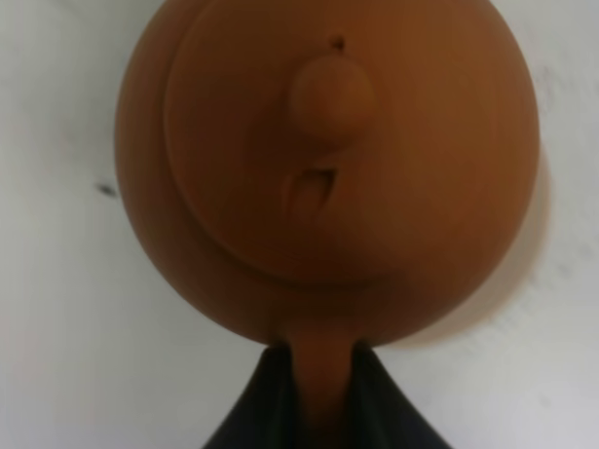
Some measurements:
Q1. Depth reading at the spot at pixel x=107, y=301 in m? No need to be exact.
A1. The spot at pixel x=107, y=301 appears at a camera distance of 0.25 m.

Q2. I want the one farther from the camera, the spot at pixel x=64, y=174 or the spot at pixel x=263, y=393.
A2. Of the spot at pixel x=64, y=174 and the spot at pixel x=263, y=393, the more distant from the viewpoint is the spot at pixel x=64, y=174.

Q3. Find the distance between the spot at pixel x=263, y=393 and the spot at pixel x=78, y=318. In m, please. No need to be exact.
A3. The real-world distance between the spot at pixel x=263, y=393 and the spot at pixel x=78, y=318 is approximately 0.18 m.

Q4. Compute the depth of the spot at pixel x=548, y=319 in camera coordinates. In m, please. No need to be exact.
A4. The spot at pixel x=548, y=319 lies at roughly 0.22 m from the camera.

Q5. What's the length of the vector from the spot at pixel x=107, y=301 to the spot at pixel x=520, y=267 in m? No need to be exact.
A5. The actual distance between the spot at pixel x=107, y=301 and the spot at pixel x=520, y=267 is close to 0.17 m.

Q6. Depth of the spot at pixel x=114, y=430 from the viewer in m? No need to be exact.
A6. From the viewpoint of this photo, the spot at pixel x=114, y=430 is 0.25 m away.

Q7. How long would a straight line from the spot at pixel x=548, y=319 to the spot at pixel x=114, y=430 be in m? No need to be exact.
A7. The segment joining the spot at pixel x=548, y=319 and the spot at pixel x=114, y=430 has a length of 0.18 m.

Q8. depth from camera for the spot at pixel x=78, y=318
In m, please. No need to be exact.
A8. The scene depth at the spot at pixel x=78, y=318 is 0.25 m.

